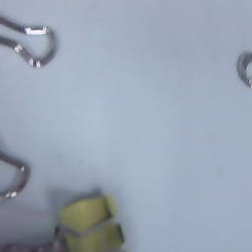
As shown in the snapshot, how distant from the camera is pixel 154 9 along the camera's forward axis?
16.7 centimetres

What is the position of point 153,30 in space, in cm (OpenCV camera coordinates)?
(1.0, -3.5, 16.4)

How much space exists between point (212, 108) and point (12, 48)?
0.234 feet

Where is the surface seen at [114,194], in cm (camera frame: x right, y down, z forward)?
(-0.3, 2.2, 14.1)

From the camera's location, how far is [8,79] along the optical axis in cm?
14.1

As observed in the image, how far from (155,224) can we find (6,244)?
0.044 metres

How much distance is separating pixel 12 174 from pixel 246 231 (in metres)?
0.080

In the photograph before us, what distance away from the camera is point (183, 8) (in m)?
0.171

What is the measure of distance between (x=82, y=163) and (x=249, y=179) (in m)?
0.062

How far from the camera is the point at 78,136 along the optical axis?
0.469 ft

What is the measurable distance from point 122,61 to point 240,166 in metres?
0.057

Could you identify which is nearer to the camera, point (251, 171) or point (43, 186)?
point (43, 186)

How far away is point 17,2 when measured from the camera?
0.150 metres

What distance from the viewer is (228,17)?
178 millimetres

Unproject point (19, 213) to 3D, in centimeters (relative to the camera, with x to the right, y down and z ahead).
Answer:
(-3.0, 2.5, 13.1)

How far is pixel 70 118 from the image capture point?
14.4 centimetres

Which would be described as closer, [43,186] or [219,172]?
[43,186]

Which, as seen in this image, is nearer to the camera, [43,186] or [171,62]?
[43,186]

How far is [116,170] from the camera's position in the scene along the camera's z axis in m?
0.144

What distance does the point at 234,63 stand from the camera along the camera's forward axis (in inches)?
6.76
